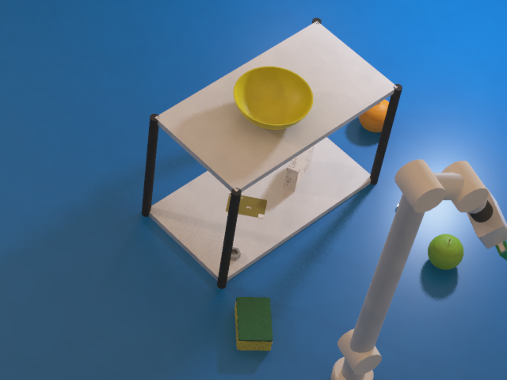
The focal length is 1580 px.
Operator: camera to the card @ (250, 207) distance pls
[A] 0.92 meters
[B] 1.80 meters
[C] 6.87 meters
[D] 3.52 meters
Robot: D
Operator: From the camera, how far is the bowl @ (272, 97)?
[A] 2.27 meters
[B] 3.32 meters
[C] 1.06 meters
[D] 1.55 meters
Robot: B
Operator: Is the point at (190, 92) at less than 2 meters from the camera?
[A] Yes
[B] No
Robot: B
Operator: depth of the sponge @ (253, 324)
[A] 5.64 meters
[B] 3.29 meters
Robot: B
